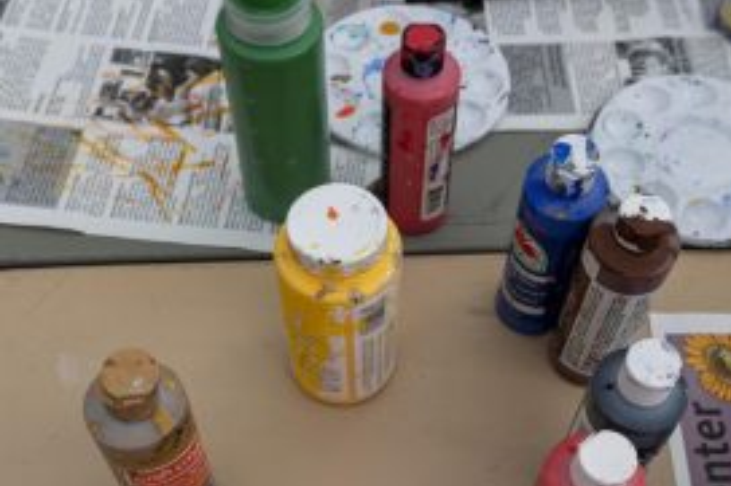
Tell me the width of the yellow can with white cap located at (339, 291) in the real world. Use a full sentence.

The width across the yellow can with white cap located at (339, 291) works out to 6.5 centimeters.

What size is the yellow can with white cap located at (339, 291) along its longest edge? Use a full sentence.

Along its longest axis, the yellow can with white cap located at (339, 291) measures 12.0 centimeters.

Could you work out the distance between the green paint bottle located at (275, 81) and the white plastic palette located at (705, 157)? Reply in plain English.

Straight-line distance, the green paint bottle located at (275, 81) to the white plastic palette located at (705, 157): 32.1 centimeters.

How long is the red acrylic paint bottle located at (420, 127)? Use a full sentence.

Judging from the image, the red acrylic paint bottle located at (420, 127) is about 12.9 centimeters long.

